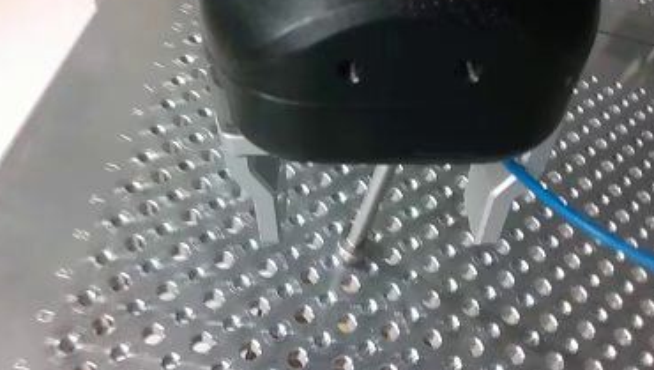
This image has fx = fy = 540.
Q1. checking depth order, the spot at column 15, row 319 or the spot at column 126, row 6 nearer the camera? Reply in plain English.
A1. Between the spot at column 126, row 6 and the spot at column 15, row 319, the nearer to the camera turns out to be the spot at column 15, row 319.

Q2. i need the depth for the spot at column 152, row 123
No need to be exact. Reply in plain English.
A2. The distance from the camera to the spot at column 152, row 123 comes out to 291 mm.

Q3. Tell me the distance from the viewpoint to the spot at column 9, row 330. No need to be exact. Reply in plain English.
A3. The camera is separated from the spot at column 9, row 330 by 213 mm.

